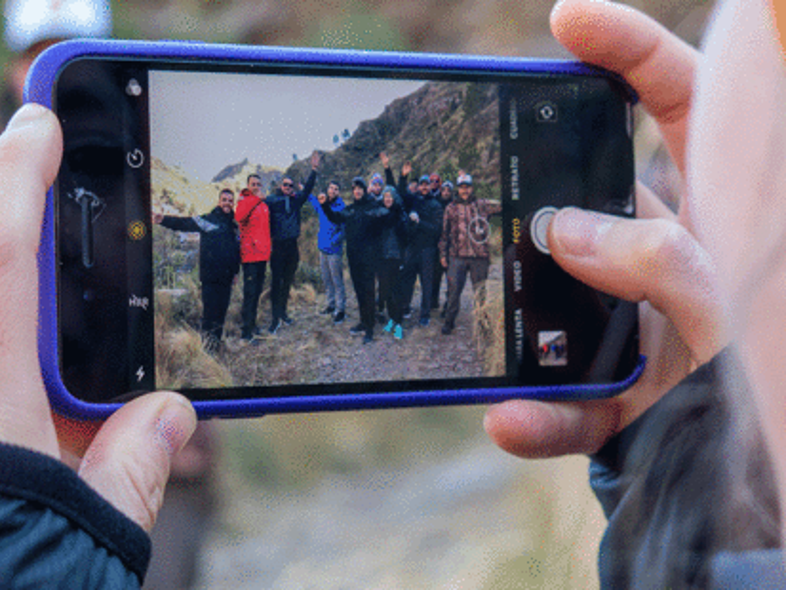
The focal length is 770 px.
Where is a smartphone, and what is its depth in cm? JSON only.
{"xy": [273, 137], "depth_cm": 18.4}
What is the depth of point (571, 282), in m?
0.192
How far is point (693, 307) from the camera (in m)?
0.184
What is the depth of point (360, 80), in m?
0.188
